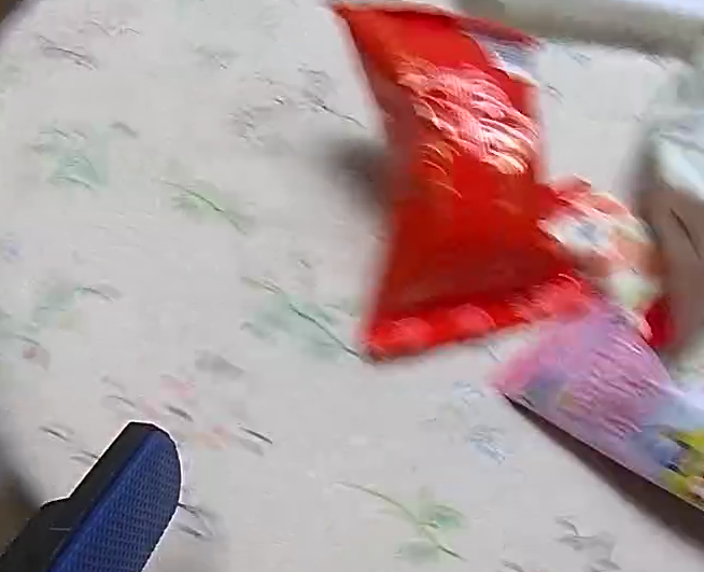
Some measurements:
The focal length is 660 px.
Prompt: what is distance of the spot at (508,314) to the camera
Use cm. Leave out the unit.
Response: 23.7

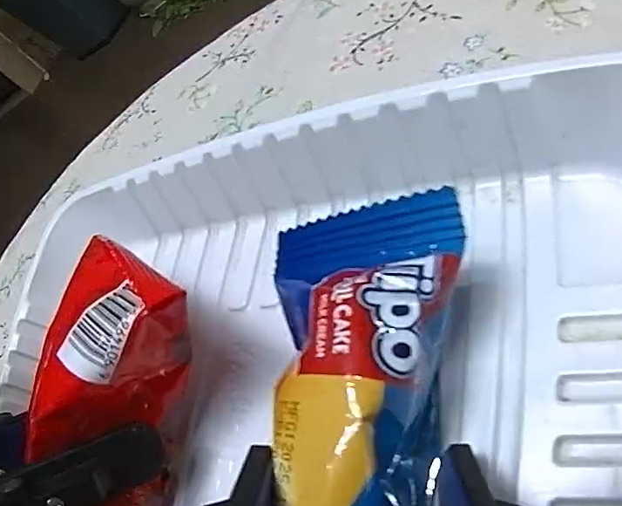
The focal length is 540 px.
Prompt: what is distance of the spot at (471,420) to the camera
Use cm. Leave out the unit.
Response: 12.4

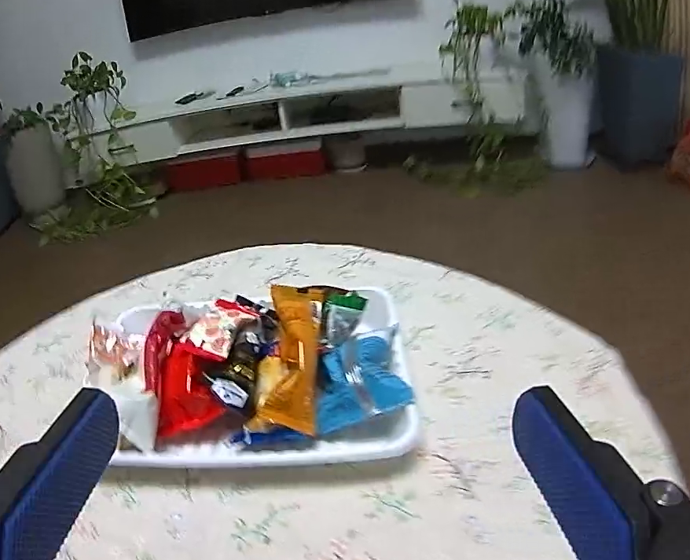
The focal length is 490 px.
Prompt: what is distance of the spot at (47,197) to the camera
Use cm. Leave out the unit.
Response: 198.3

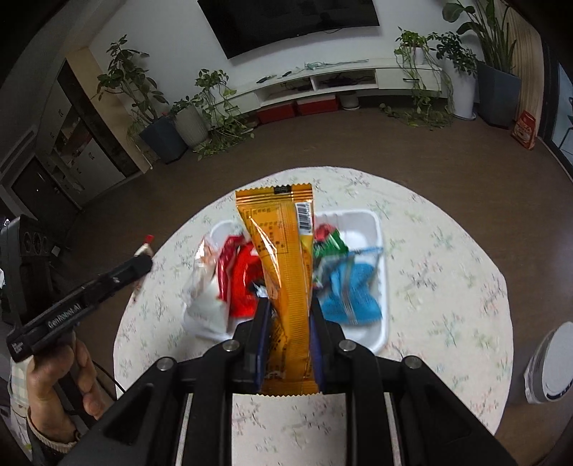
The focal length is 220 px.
Prompt: what is distance of the spot at (244,377) to the camera
Use cm. Leave out the unit.
Response: 6.2

